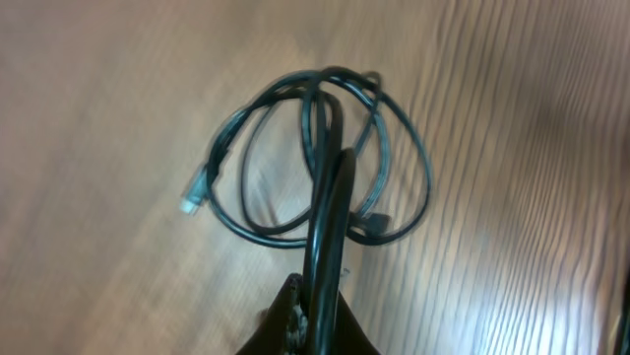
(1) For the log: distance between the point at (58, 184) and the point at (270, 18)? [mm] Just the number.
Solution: 237
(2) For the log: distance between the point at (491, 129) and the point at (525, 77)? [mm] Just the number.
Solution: 61
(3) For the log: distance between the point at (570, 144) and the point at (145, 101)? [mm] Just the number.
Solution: 370
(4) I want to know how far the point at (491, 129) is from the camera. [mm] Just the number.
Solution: 271
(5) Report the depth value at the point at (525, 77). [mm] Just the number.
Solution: 282
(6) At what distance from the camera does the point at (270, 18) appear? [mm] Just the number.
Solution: 301
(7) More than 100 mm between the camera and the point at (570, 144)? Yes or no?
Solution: Yes
